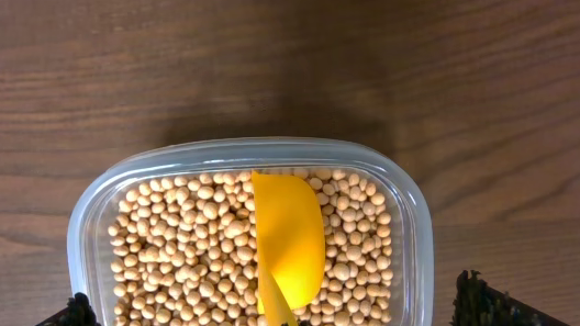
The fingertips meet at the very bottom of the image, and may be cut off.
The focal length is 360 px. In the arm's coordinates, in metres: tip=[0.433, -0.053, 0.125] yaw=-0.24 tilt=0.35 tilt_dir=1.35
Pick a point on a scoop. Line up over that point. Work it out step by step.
Scoop: at (288, 246)
Spot straight below the gripper: (265, 273)
Gap right in the image ≈ 0.009 m
Gap up in the image ≈ 0.010 m
Image right, in the arm's axes = (cos(yaw), sin(yaw)) = (cos(-0.24), sin(-0.24)) = (0.971, -0.238)
Image up, in the arm's axes = (-sin(yaw), cos(yaw)) = (0.238, 0.971)
Move = gap right × image right + gap up × image up = 0.009 × (0.971, -0.238) + 0.010 × (0.238, 0.971) = (0.011, 0.008) m
Target = tip + move = (0.433, -0.053) + (0.011, 0.008) = (0.444, -0.045) m
Length of the move = √(0.011² + 0.008²) = 0.014 m
Lined up before the move (within 0.02 m)? 0.014 < 0.02, so yes
